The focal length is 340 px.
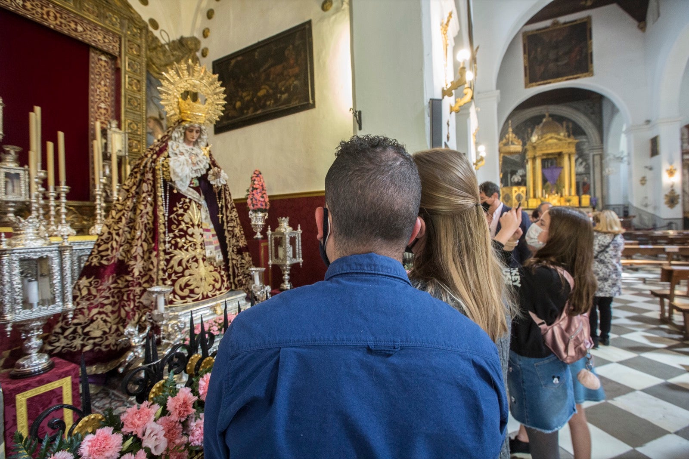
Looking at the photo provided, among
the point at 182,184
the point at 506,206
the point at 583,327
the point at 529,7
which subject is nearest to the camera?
the point at 583,327

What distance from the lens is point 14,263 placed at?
6.73 ft

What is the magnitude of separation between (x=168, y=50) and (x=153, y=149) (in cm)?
376

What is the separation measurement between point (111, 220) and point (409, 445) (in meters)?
3.32

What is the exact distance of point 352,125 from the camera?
4.70 metres

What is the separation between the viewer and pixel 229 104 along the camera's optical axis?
612cm

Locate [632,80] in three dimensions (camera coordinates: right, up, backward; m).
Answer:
(13.07, 6.77, -15.45)

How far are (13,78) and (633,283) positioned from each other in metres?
11.9

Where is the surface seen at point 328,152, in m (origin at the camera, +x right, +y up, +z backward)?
(-0.23, 1.12, -4.94)

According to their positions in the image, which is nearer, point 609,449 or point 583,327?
point 583,327

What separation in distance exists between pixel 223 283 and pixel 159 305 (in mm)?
1218

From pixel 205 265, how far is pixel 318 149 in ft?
7.87

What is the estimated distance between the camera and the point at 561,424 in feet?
5.78

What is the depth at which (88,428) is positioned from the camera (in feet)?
3.70

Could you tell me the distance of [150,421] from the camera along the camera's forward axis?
1179 millimetres

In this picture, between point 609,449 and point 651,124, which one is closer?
point 609,449

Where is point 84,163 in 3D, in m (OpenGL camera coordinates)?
(-3.67, 0.93, -4.80)

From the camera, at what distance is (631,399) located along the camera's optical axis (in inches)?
116

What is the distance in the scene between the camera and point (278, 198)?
5.33 metres

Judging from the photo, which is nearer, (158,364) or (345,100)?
(158,364)

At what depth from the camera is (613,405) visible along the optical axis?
9.41 feet

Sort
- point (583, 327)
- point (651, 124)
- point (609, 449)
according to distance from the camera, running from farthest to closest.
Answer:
1. point (651, 124)
2. point (609, 449)
3. point (583, 327)

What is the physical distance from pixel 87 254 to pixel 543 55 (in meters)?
20.4
